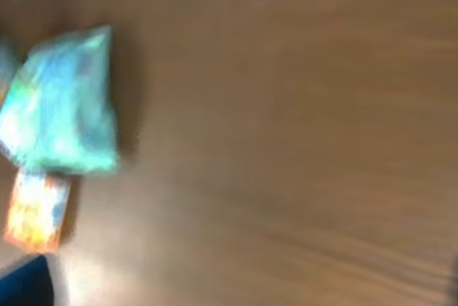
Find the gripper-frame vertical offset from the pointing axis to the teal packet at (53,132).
down: 0.105 m

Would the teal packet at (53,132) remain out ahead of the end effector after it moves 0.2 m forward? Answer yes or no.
yes

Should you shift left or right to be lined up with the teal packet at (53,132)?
left

